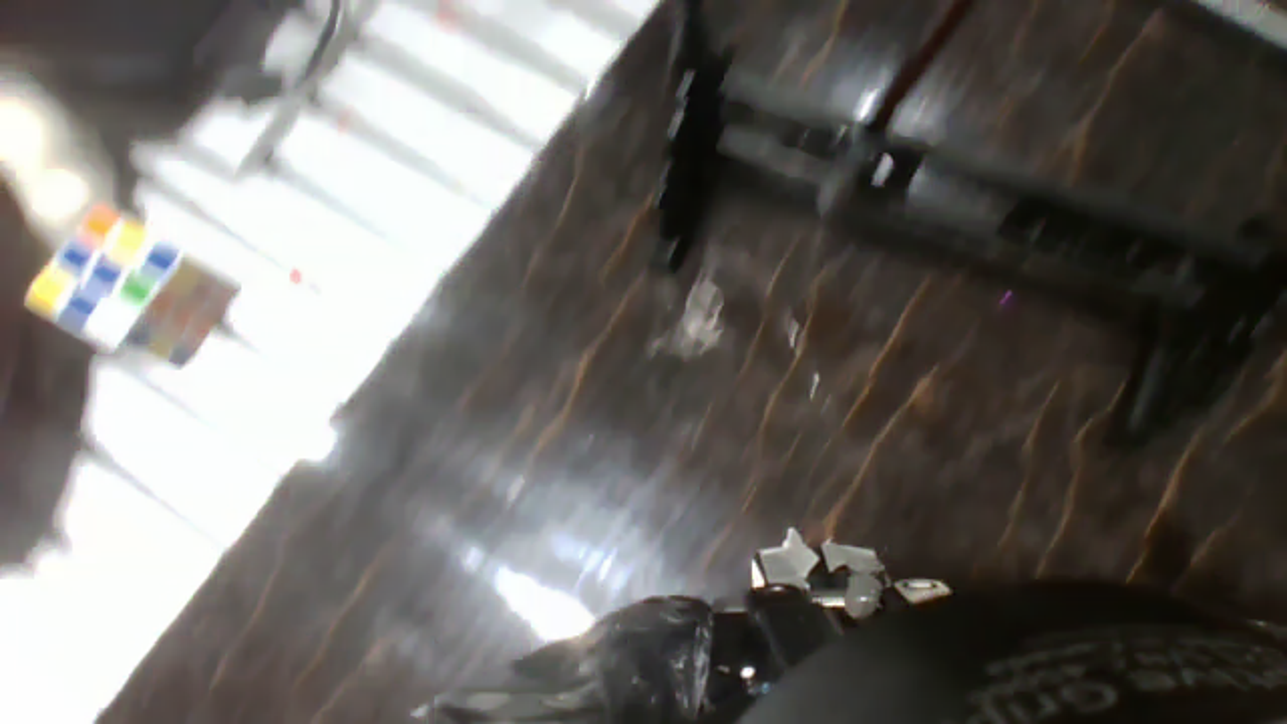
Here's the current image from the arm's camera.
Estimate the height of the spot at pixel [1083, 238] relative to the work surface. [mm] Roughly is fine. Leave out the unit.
96
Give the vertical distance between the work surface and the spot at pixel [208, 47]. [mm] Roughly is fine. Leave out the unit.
35
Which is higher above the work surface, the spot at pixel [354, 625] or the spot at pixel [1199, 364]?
spot at pixel [1199, 364]
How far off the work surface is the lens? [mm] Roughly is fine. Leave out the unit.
449
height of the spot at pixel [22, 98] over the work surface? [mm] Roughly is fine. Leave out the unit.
64
